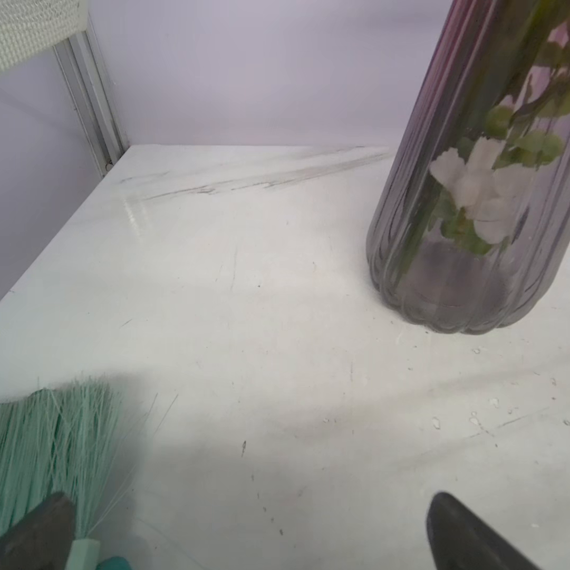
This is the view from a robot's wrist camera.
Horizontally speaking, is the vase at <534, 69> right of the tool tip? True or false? true
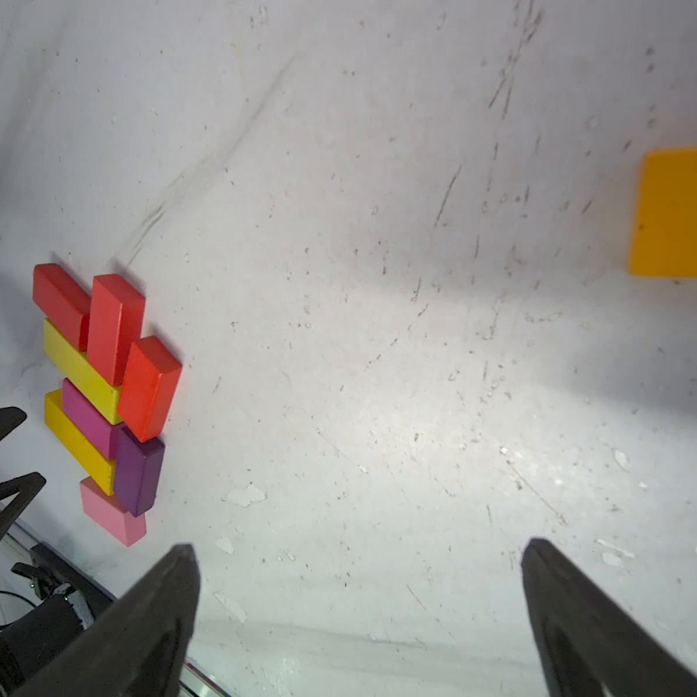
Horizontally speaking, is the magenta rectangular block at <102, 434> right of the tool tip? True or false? false
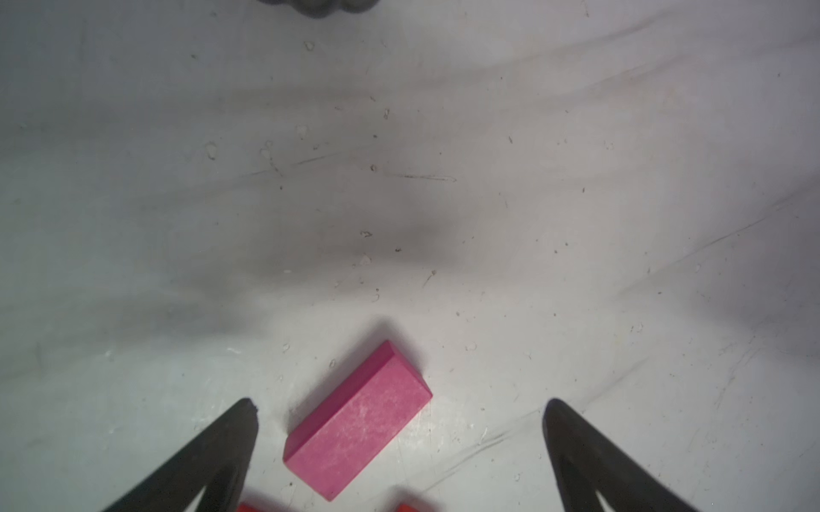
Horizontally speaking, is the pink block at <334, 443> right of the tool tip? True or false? false
